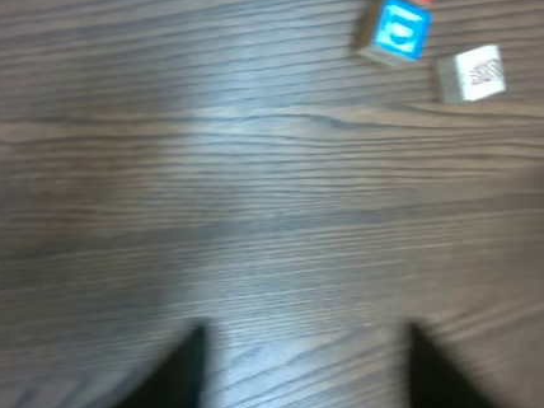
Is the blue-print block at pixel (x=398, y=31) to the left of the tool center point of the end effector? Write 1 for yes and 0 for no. 0
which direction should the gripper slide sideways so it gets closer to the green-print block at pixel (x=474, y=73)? right
